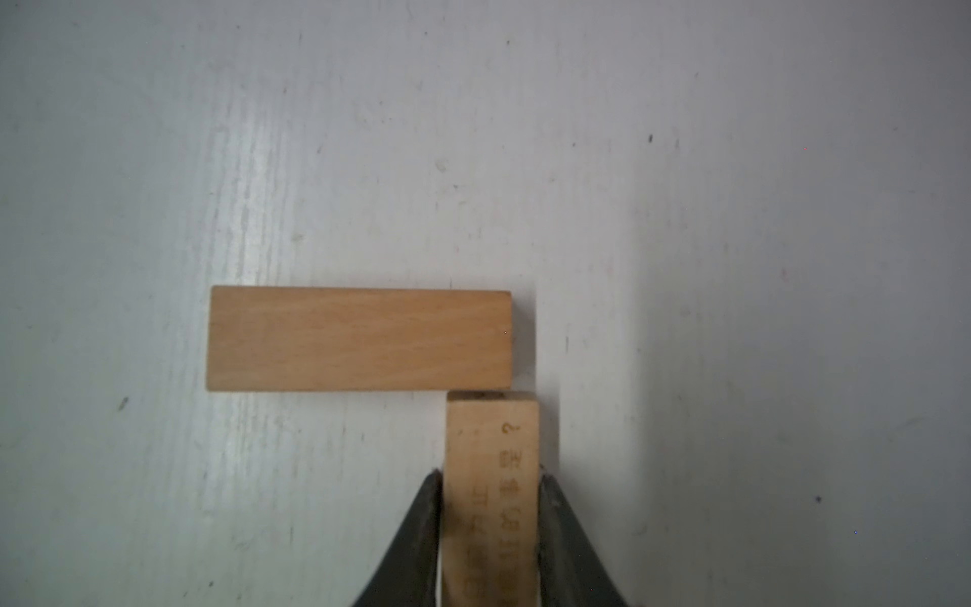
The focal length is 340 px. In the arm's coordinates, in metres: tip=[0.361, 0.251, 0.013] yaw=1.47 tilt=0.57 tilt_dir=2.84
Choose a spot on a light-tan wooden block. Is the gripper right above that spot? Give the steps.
Light-tan wooden block: at (318, 340)
Spot straight below the gripper: (485, 497)
Error right in the picture ~ -0.043 m
Error up in the picture ~ 0.040 m
Picture right, in the arm's axes = (cos(yaw), sin(yaw)) = (cos(1.47), sin(1.47)) = (0.101, 0.995)
Picture up, in the arm's axes = (-sin(yaw), cos(yaw)) = (-0.995, 0.101)
Move = error right * picture right + error up * picture up = -0.043 * (0.101, 0.995) + 0.040 * (-0.995, 0.101) = (-0.044, -0.039) m
New position = tip + move = (0.361, 0.251) + (-0.044, -0.039) = (0.317, 0.212) m
Length of the move = sqrt((-0.044)**2 + (-0.039)**2) = 0.059 m
Lined up (within 0.02 m)? 0.059 >= 0.02, so no
